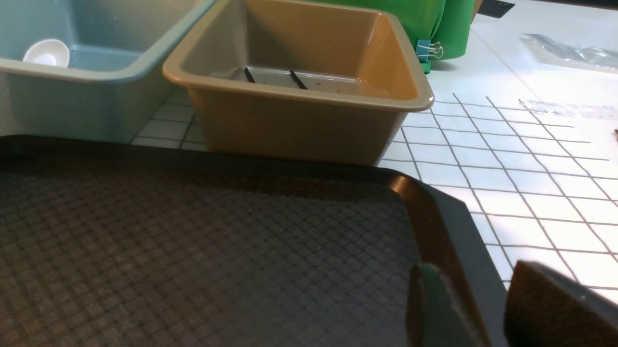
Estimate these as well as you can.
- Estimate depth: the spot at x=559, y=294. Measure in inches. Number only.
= 3.6
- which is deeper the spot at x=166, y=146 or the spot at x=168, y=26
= spot at x=168, y=26
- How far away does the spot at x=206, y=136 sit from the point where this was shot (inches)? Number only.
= 15.6
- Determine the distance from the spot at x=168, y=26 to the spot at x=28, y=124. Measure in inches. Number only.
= 10.2
